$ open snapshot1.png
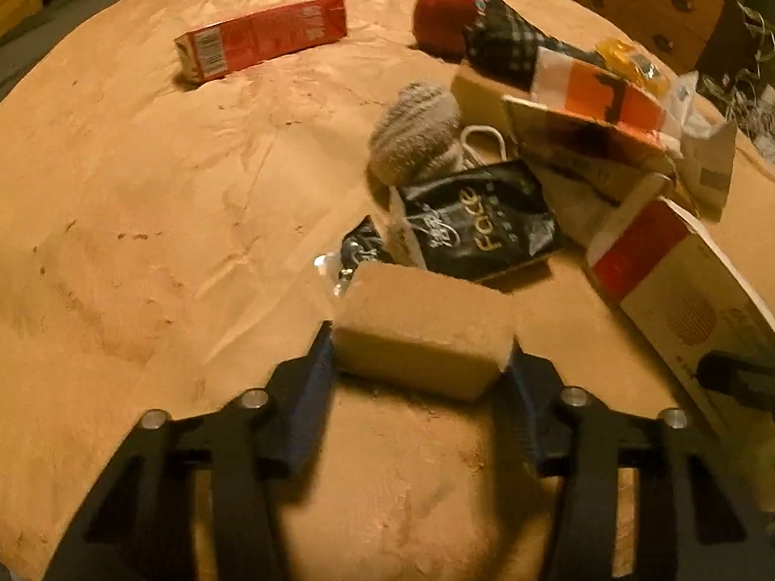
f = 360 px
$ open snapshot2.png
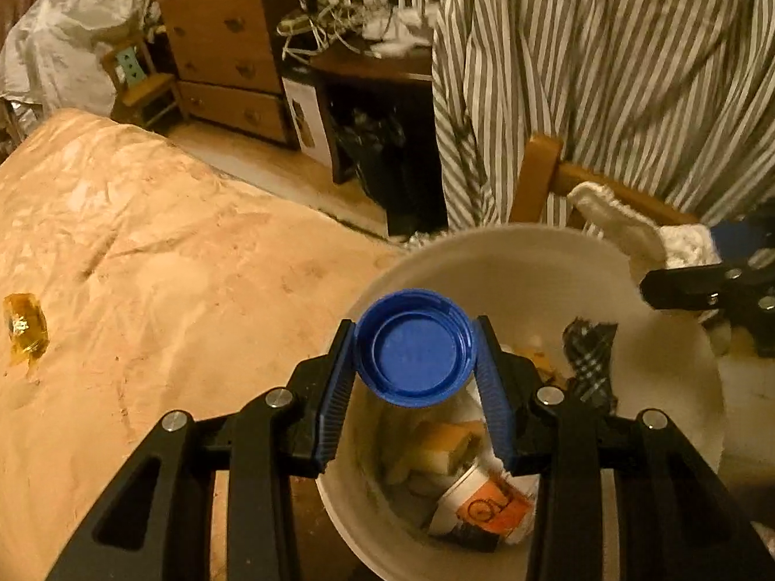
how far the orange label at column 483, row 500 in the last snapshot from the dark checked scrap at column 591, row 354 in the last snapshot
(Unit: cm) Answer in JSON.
{"answer_cm": 15.8}
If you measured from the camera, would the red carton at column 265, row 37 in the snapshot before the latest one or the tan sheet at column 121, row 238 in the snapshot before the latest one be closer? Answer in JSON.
{"answer": "tan sheet"}
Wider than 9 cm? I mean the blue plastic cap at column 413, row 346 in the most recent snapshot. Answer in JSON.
{"answer": false}
